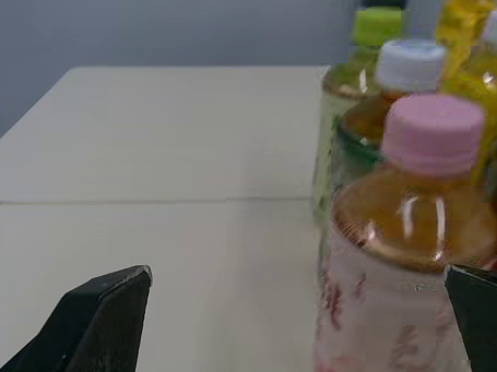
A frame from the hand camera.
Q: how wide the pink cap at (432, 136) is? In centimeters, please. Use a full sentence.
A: Side to side, the width of the pink cap at (432, 136) is about 3.1 centimeters.
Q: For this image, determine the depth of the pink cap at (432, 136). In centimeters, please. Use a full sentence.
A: The depth of the pink cap at (432, 136) is 13.5 centimeters.
